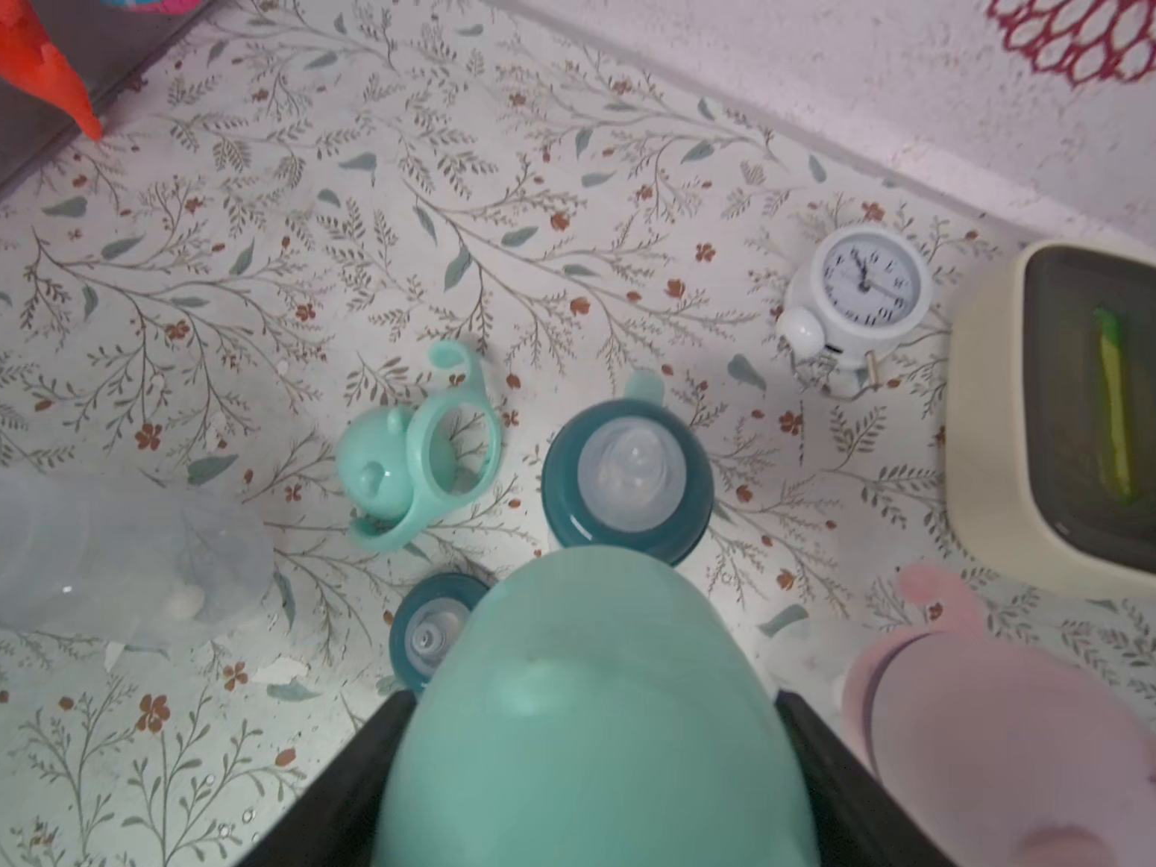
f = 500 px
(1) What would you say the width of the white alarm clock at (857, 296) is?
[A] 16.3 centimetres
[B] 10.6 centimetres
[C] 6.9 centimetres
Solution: B
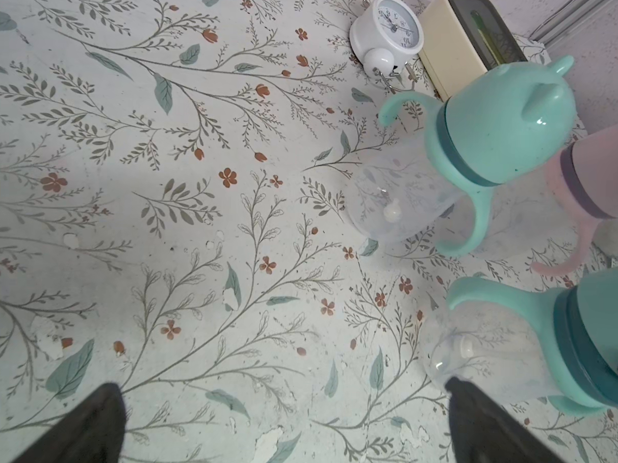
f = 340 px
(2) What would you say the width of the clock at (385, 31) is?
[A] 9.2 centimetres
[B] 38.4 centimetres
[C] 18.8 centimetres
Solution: A
